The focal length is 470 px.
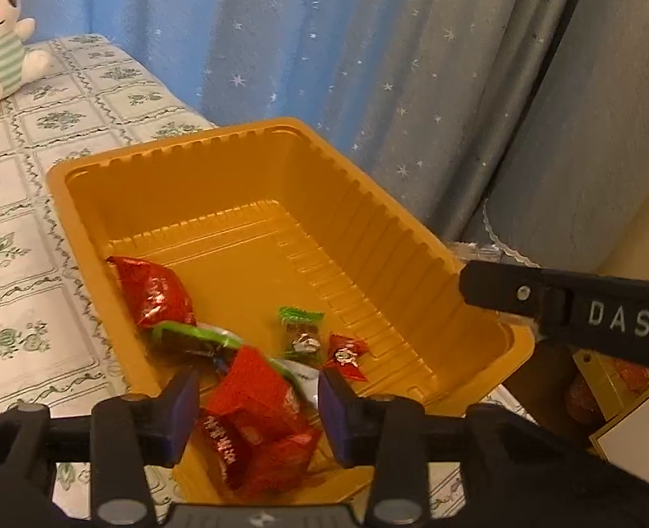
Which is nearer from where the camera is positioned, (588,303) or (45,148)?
(588,303)

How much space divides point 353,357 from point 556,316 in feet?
0.565

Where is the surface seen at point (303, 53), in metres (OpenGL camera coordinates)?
(-0.033, 0.423, -0.885)

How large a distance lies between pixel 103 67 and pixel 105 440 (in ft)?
1.949

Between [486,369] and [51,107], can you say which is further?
[51,107]

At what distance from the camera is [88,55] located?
55.7 centimetres

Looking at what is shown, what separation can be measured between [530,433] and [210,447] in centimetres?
18.1

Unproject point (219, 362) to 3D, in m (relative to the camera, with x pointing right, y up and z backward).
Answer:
(-0.059, -0.056, -0.259)

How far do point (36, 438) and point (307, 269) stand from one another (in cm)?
29.2

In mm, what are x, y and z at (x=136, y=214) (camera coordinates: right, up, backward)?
(-139, 37, -331)

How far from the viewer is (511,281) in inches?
6.48

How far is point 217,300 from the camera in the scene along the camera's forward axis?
12.54 inches

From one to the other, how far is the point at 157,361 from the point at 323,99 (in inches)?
35.02

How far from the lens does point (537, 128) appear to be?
3.390 feet

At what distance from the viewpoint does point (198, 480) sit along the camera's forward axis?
16.9 centimetres

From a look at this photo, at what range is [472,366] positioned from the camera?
0.293m

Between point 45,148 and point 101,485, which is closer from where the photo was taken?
point 101,485

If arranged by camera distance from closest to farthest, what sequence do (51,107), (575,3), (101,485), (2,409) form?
(101,485), (2,409), (51,107), (575,3)

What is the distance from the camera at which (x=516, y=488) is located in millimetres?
65

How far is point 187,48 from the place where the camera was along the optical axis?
78.4cm

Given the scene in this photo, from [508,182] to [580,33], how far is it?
43.6 cm

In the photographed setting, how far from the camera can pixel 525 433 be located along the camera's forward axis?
0.086 meters

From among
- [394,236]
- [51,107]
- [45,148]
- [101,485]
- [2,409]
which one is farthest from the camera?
[51,107]
